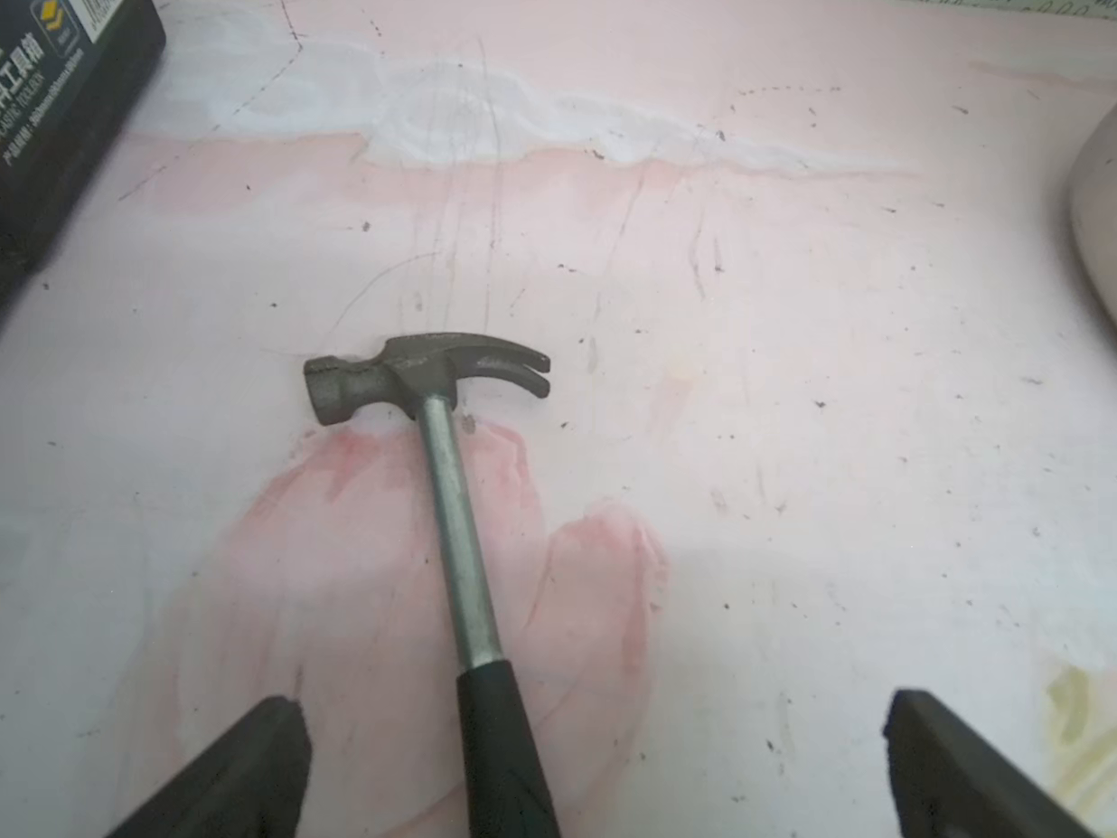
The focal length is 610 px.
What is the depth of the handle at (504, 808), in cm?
11.2
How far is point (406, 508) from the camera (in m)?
0.160
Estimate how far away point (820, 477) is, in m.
0.177
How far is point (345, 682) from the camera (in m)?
0.136
